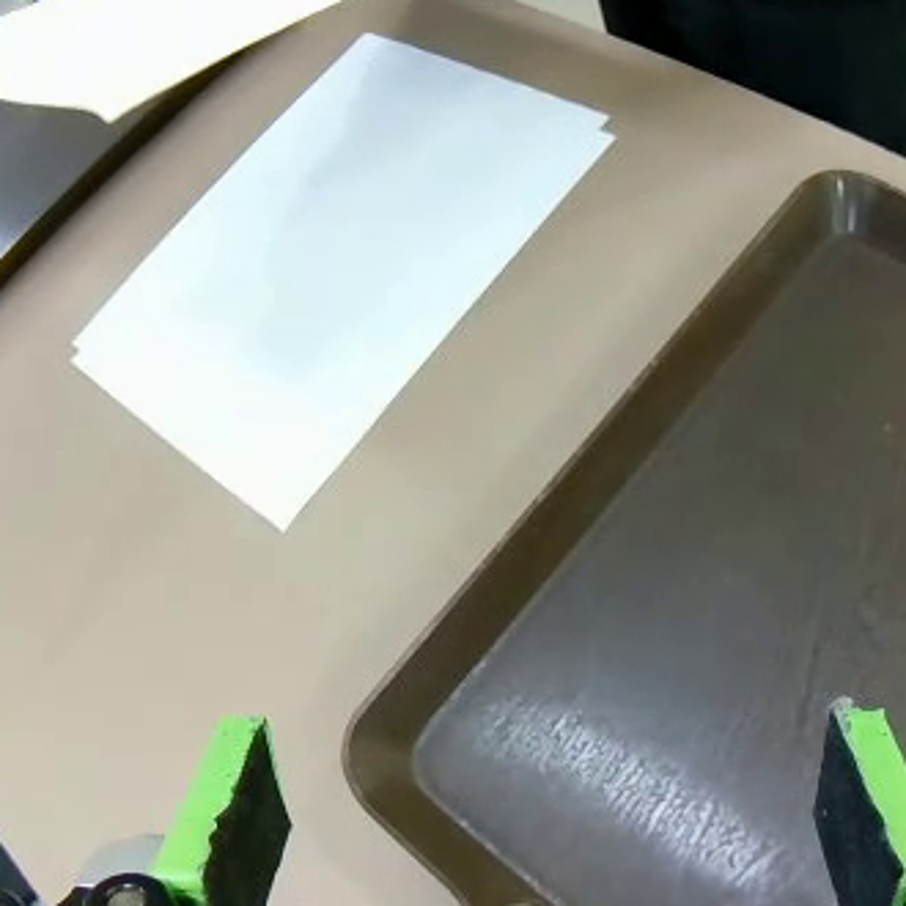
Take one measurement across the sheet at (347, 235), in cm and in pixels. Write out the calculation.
Actual span ≈ 31.3 cm
Endpoints: (172, 444), (484, 74)
Span in the image = sqrt((484 - 172)^2 + (444 - 74)^2) = 484 px
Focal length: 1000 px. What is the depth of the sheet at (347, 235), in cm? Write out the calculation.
Depth = focal length * actual span / span in the image = 1000 * 31.3 / 484 = 64.7 cm
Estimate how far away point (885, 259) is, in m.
0.47
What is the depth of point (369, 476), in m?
0.53
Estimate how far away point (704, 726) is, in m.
0.41
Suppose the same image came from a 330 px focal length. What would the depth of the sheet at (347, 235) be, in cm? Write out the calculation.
Depth = focal length * actual span / span in the image = 330 * 31.3 / 484 = 21.3 cm
